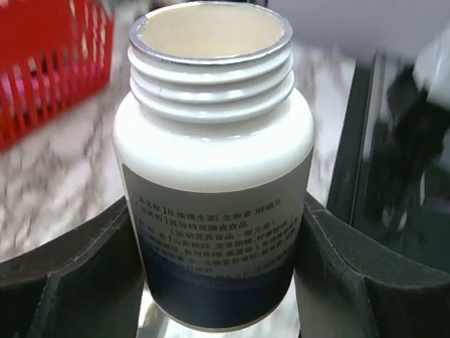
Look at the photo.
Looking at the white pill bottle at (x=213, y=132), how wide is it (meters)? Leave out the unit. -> 0.046
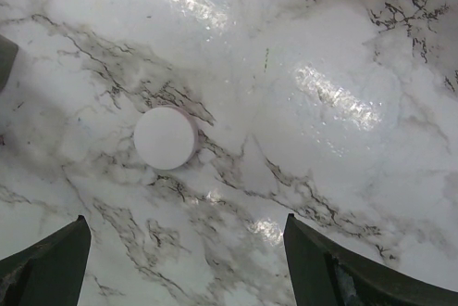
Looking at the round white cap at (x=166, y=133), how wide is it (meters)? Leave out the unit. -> 0.040
